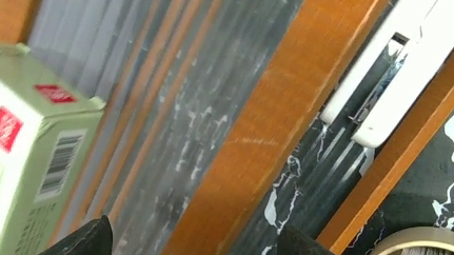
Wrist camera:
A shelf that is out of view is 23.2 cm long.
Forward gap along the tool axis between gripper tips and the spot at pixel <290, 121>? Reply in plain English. The forward offset of the spot at pixel <290, 121> from the gripper's fingertips along the gripper's pointing direction is 1.2 centimetres.
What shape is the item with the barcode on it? It is a rectangular box shape with flat sides.
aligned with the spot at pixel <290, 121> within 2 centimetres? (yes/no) No
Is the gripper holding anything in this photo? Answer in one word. No
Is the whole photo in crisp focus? No, parts of the photo look soft and blurry.
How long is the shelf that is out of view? The shelf is 23.2 cm long.
